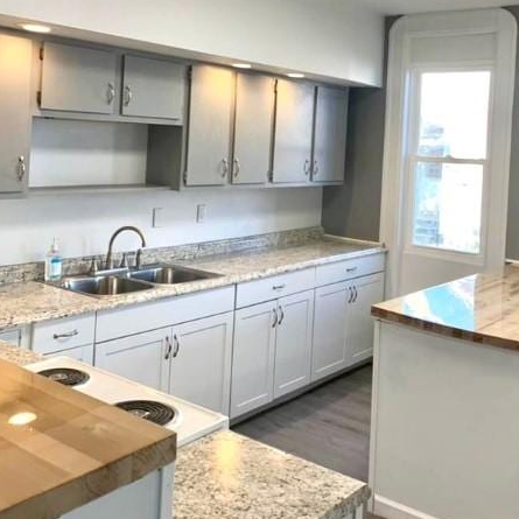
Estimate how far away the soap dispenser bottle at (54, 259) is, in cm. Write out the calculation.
Endpoints: (54, 238), (53, 281)
Actual span: about 21.2 cm
Span in pixels = sqrt((54 - 53)^2 + (281 - 238)^2) = 43 px
Focal length: about 660 px
Depth = focal length * actual span / span in pixels = 660 * 21.2 / 43 = 325.4 cm
